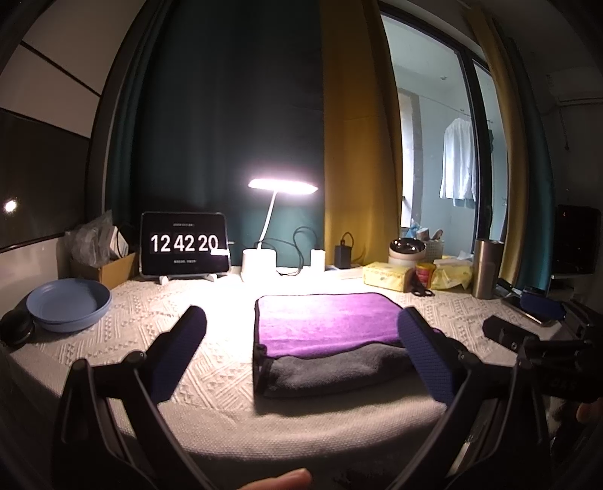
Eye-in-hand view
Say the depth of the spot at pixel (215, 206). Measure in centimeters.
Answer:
65.3 cm.
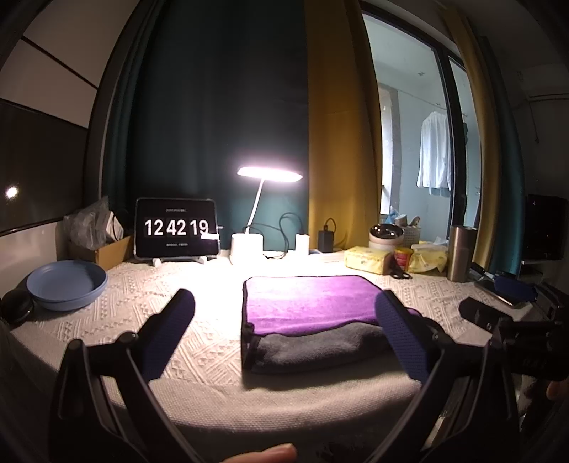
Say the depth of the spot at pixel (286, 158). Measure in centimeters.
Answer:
66.0 cm.
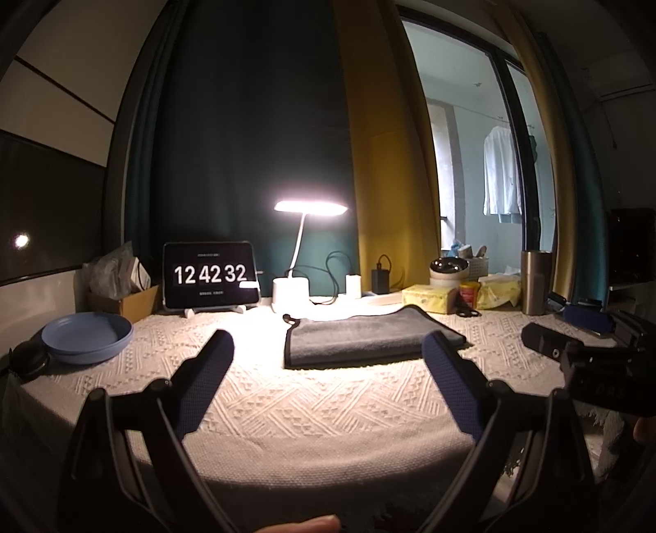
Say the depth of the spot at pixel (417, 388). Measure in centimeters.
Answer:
27.1 cm.
